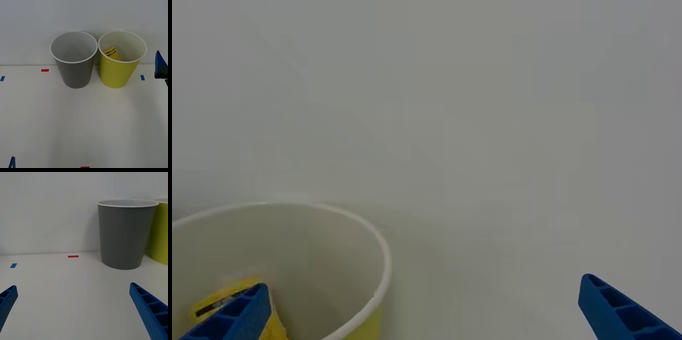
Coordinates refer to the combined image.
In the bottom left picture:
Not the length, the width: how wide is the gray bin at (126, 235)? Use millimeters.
165
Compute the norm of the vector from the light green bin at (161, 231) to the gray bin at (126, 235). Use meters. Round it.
0.16
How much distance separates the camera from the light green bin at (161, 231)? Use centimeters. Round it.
54
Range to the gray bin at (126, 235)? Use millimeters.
477
